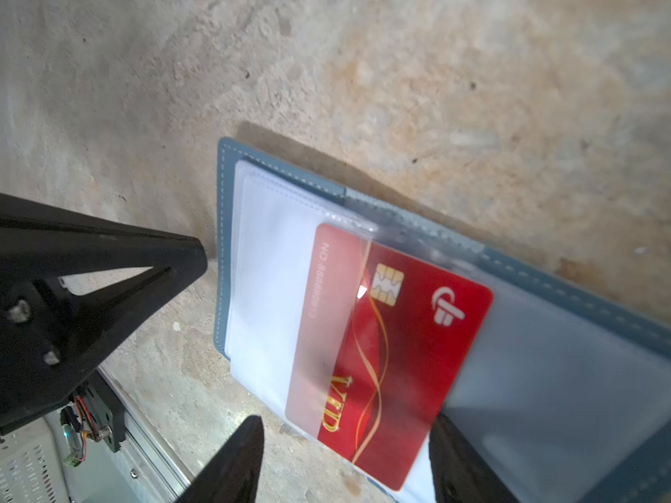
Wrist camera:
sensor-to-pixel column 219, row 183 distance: 0.12 m.
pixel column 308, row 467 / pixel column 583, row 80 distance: 0.17 m.
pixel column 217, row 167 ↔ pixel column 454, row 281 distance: 0.10 m.
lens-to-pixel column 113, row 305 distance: 0.13 m.
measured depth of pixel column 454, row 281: 0.08 m.
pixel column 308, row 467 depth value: 0.14 m.
